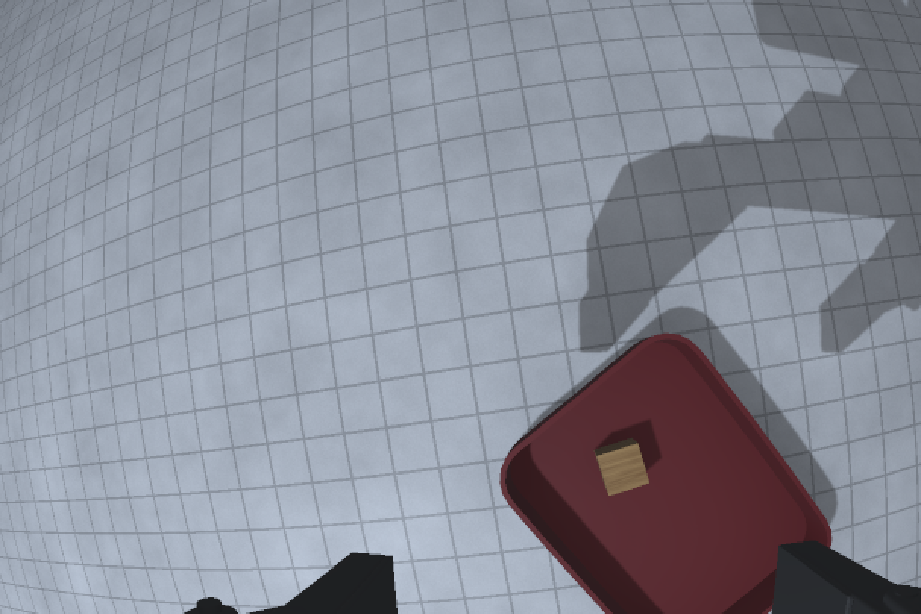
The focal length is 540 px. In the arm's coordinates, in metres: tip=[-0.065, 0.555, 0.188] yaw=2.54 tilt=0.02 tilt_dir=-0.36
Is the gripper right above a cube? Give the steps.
Cube: pixel (621, 466)
Spot straight below the gripper: (573, 478)
Error right in the picture ~ 0.020 m
Error up in the picture ~ 0.009 m
Picture right, in the arm's axes = (cos(yaw), sin(yaw)) = (cos(2.54), sin(2.54)) = (-0.824, 0.566)
Picture up, in the arm's axes = (-sin(yaw), cos(yaw)) = (-0.566, -0.824)
Move = error right * picture right + error up * picture up = 0.020 * (-0.824, 0.566) + 0.009 * (-0.566, -0.824) = (-0.022, 0.004) m
Goal = tip + move = (-0.065, 0.555) + (-0.022, 0.004) = (-0.087, 0.559) m
Length of the move = sqrt((-0.022)**2 + 0.004**2) = 0.022 m
Lined up (within 0.02 m)? 0.022 >= 0.02, so no
